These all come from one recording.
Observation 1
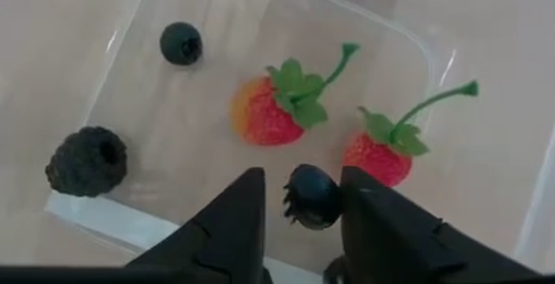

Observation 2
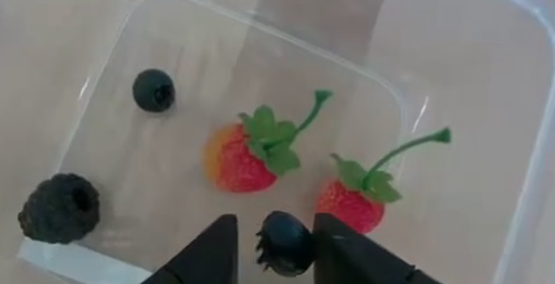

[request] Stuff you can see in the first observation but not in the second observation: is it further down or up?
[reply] down
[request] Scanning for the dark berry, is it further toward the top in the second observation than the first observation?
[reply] no
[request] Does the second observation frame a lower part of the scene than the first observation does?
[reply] no
